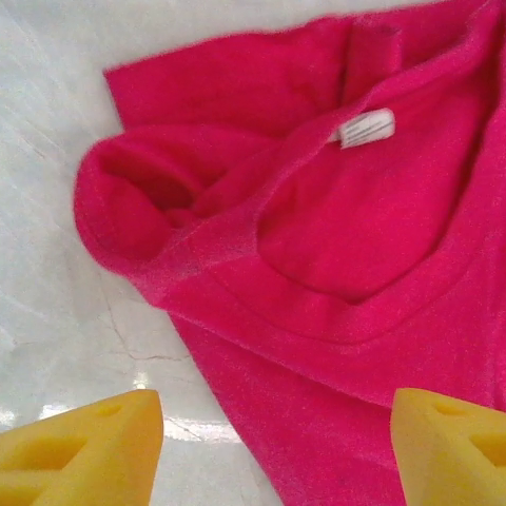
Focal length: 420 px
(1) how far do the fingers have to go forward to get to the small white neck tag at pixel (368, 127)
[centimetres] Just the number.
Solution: 12.1
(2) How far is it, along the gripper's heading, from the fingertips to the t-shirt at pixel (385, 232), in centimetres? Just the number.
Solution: 10.5
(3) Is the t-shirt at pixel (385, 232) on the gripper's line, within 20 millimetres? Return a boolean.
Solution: false
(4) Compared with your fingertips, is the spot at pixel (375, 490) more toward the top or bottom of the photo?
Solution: bottom
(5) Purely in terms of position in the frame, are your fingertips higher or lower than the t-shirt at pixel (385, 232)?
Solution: lower
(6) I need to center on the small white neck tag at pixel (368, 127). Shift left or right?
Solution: right
